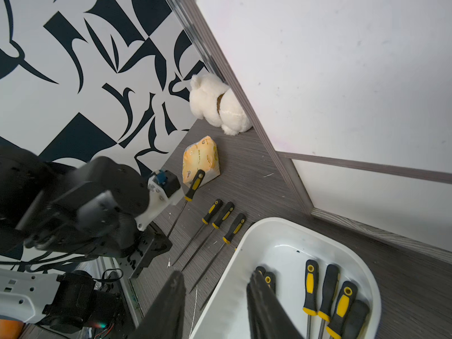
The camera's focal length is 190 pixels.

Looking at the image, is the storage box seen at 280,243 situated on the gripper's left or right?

right

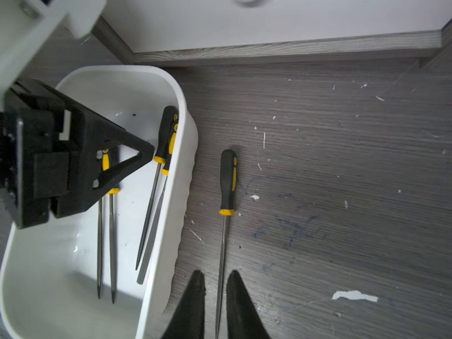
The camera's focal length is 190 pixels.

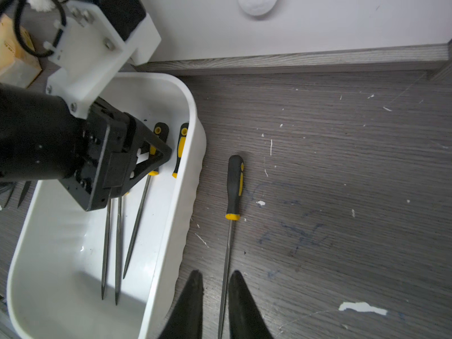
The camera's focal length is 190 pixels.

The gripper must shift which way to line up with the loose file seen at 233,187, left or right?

right

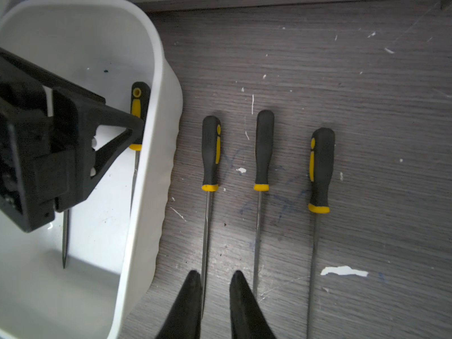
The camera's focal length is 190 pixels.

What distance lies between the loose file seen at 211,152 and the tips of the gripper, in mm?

92 mm

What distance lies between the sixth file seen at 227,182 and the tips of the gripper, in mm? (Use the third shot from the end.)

97 mm

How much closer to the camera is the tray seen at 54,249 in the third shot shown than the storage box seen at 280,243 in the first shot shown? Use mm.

92 mm

